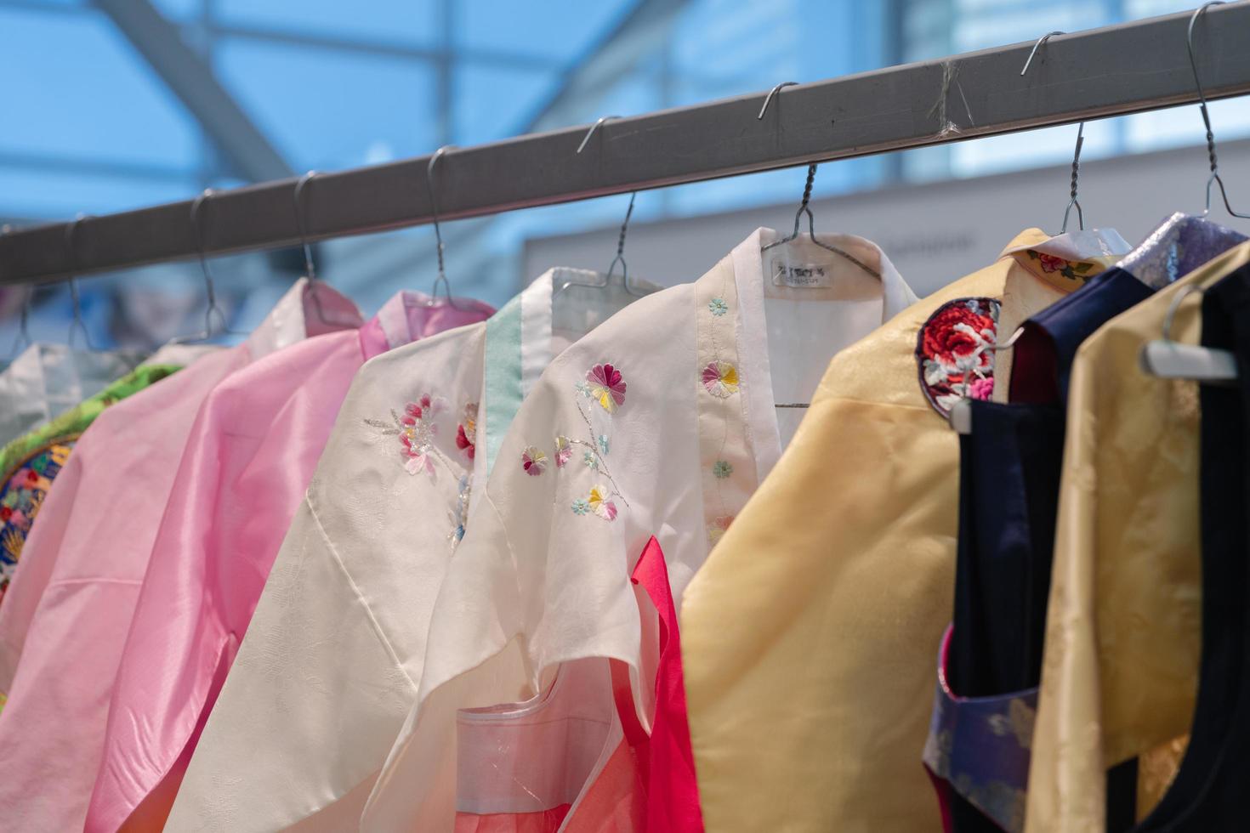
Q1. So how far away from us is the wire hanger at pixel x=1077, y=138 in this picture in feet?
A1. about 4.0 ft

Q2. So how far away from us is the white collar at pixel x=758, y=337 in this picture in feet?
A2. about 4.2 ft

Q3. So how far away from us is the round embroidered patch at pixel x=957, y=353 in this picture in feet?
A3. about 3.7 ft

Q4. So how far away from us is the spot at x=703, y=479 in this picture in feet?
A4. about 4.1 ft

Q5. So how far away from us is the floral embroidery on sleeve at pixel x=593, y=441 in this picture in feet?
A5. about 4.0 ft

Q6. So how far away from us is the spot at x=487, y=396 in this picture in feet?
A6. about 4.3 ft

